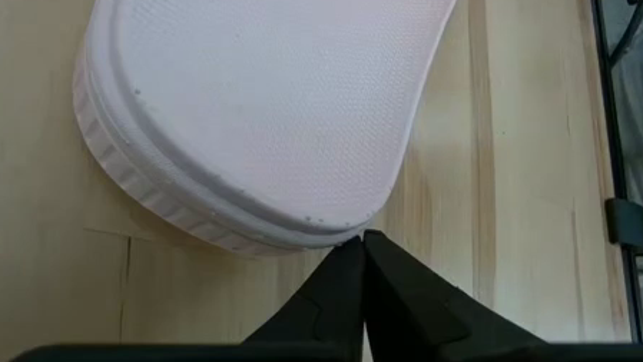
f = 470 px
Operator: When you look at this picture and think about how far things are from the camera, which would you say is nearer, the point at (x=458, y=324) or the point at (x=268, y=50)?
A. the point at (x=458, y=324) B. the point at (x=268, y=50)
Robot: A
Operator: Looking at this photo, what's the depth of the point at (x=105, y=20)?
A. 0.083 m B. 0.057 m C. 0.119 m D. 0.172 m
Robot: A
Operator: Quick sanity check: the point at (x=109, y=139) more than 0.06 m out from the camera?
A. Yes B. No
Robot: A
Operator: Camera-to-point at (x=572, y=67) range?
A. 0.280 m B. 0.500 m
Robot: A
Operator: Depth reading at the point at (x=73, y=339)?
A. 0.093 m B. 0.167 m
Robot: A
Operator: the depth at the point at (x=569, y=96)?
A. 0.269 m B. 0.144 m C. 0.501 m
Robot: A
